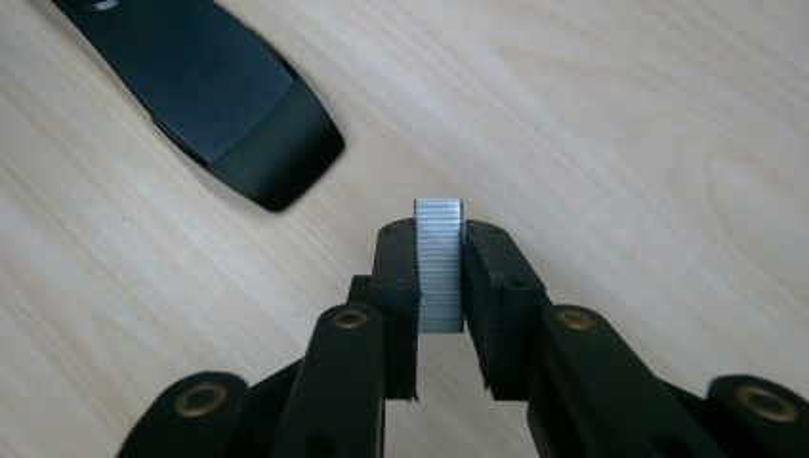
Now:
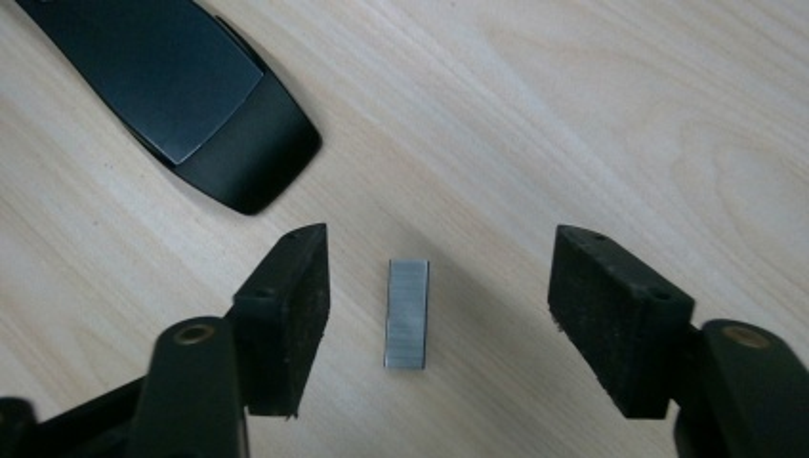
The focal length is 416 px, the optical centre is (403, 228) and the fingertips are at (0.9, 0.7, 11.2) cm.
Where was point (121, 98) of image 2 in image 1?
[156, 99]
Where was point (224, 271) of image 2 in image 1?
[247, 266]
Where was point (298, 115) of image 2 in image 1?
[325, 120]
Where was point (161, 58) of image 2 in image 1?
[197, 64]
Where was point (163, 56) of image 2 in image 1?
[199, 62]
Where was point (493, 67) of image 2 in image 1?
[504, 81]
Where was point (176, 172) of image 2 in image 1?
[209, 170]
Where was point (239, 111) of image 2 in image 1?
[270, 114]
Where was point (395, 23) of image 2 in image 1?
[415, 39]
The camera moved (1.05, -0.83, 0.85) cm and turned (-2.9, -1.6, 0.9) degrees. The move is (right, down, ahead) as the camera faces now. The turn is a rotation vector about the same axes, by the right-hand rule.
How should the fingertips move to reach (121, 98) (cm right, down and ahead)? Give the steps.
Match in image 1: (156, 99)
Lens distortion: small
Corrected for the turn = (156, 99) rotated by (2.9, 1.6, -0.9) degrees = (165, 82)
Parallax in x = 165 - 121 = 44 px
Pixels from centre = 165 - 403 = -238 px
Depth = (focal length · move right - pixels from centre · move ahead) / parallax = (416 · 1.05 - (-238) · 0.85) / 44 = (436.8 - (-202.3)) / 44 = 639.1 / 44 = 14.5 cm
Right of the camera ≈ -10.0 cm
Down from the camera ≈ -4.6 cm
From the fingertips = (right, down, depth) - fingertips = (-10.0, -4.6, 14.5) - (0.9, 0.7, 11.2) = (-10.9, -5.3, 3.3) cm
Is that point where the fingertips would close? no
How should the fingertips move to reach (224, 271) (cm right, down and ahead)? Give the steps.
Match in image 1: (247, 266)
Lens distortion: small
Corrected for the turn = (247, 266) rotated by (2.9, 1.6, -0.9) degrees = (261, 247)
Parallax in x = 261 - 224 = 37 px
Pixels from centre = 261 - 403 = -142 px
Depth = (focal length · move right - pixels from centre · move ahead) / parallax = (416 · 1.05 - (-142) · 0.85) / 37 = (436.8 - (-120.7)) / 37 = 557.5 / 37 = 15.1 cm
Right of the camera = (x - centre x) · depth / focal length = (224 - 403) · 15.1 / 416 = -6.5 cm
Down from the camera = (y - centre y) · depth / focal length = (271 - 228) · 15.1 / 416 = 1.6 cm
From the fingertips = (right, down, depth) - fingertips = (-6.5, 1.6, 15.1) - (0.9, 0.7, 11.2) = (-7.4, 0.9, 3.9) cm
Is that point where the fingertips would close? no
